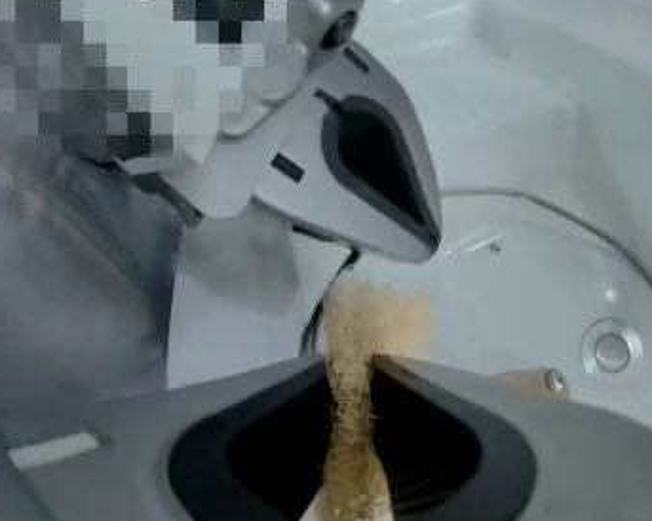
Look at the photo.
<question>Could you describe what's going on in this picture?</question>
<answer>A gripper's jaws hold a tan, fibrous object over what looks like a white sink or tub. Another grey and white robotic gripper reaches in from the upper left, where part of the image is pixelated. A thin hose or cable curves across the basin on the right.</answer>
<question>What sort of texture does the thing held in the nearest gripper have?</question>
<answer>Rough, fibrous and bristly</answer>
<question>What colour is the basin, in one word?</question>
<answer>White</answer>
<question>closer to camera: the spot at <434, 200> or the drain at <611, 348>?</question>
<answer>The spot at <434, 200></answer>
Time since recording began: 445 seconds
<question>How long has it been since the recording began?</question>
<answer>It has been 445 seconds since the recording began.</answer>
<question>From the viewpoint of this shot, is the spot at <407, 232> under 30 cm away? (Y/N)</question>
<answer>Y</answer>
